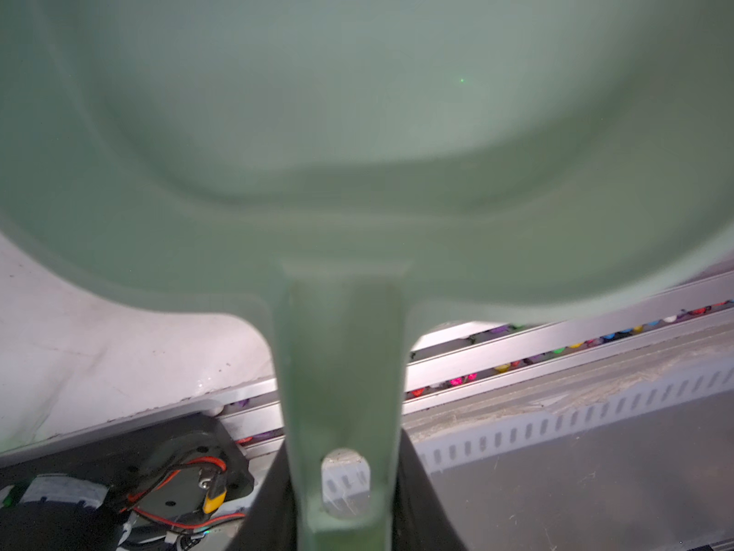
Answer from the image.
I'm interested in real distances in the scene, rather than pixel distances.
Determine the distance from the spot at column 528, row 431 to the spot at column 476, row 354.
~9 centimeters

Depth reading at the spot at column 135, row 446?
~16 centimeters

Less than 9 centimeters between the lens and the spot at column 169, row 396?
no

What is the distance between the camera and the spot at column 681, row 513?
~36 centimeters

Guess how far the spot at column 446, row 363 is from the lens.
~18 centimeters

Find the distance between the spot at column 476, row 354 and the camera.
~18 centimeters

